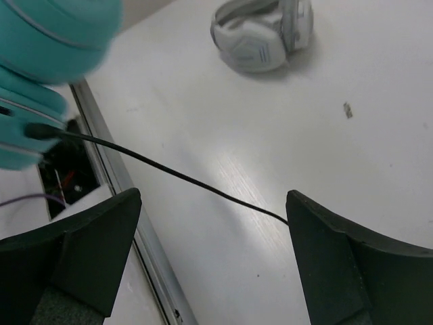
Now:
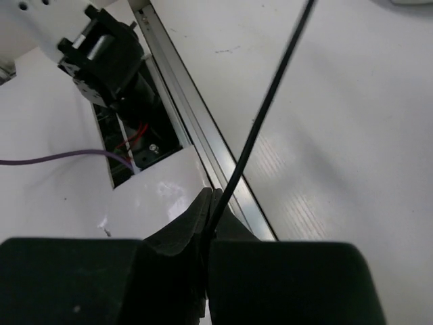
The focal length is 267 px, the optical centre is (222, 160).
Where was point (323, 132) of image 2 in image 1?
[194, 167]
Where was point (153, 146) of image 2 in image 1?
[77, 187]
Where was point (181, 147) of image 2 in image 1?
[99, 184]
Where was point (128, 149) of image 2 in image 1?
[61, 190]
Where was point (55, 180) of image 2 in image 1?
[5, 220]
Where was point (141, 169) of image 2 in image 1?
[69, 204]
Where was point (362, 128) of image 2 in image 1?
[218, 162]
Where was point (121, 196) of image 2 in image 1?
hidden
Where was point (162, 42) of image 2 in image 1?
[89, 103]
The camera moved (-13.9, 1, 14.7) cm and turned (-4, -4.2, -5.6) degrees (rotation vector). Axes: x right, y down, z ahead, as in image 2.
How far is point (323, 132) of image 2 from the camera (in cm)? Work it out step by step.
In image 1: (194, 167)
Lens distortion: small
Without the rotation = (194, 167) rotated by (4, 4.2, 5.6) degrees = (214, 147)
Shift in x = 214 - 323 = -109 px
Pixels from centre = 214 - 222 = -8 px
Depth = (focal length * move right - pixels from centre * move ahead) / shift = (267 * (-13.9) - (-8) * 14.7) / (-109) = (-3711.3 - (-117.6)) / (-109) = -3593.7 / (-109) = 33.0 cm
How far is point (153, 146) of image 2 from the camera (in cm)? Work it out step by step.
In image 1: (77, 187)
Lens distortion: small
Without the rotation = (77, 187) rotated by (4, 4.2, 5.6) degrees = (101, 155)
Shift in x = 101 - 153 = -52 px
Pixels from centre = 101 - 222 = -121 px
Depth = (focal length * move right - pixels from centre * move ahead) / shift = (267 * (-13.9) - (-121) * 14.7) / (-52) = (-3711.3 - (-1778.7)) / (-52) = -1932.6 / (-52) = 37.2 cm
